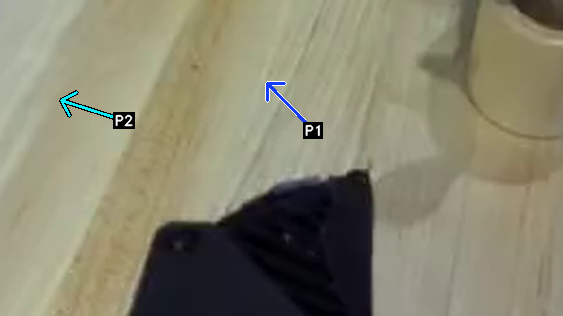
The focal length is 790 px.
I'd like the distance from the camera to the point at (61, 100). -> 340 mm.
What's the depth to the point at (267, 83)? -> 338 mm.
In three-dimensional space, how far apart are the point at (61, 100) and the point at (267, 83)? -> 85 mm.
